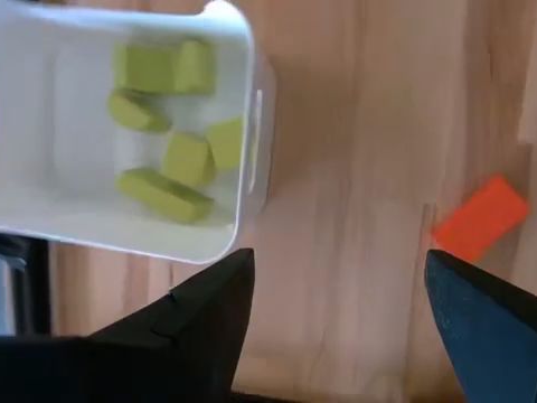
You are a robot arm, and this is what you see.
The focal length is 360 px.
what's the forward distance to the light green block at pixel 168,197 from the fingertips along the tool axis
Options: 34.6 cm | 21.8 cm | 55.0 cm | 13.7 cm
13.7 cm

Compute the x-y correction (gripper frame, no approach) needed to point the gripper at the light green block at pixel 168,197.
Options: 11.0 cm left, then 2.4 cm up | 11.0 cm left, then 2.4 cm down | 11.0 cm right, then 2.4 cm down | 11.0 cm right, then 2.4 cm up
11.0 cm left, then 2.4 cm down

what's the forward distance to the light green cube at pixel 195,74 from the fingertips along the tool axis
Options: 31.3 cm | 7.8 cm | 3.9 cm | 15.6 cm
15.6 cm

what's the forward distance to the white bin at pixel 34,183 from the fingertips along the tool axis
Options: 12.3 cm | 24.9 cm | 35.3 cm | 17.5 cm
17.5 cm

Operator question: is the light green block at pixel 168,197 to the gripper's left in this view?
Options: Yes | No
Yes

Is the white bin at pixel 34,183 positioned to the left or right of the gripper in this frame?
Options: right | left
left

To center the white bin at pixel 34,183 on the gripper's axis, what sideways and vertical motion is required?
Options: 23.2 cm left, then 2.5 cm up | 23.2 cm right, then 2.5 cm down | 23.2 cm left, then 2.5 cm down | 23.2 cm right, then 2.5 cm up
23.2 cm left, then 2.5 cm down

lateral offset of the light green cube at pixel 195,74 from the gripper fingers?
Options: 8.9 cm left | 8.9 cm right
8.9 cm left

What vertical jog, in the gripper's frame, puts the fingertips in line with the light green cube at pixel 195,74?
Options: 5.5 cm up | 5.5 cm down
5.5 cm up

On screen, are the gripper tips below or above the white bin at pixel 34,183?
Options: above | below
below

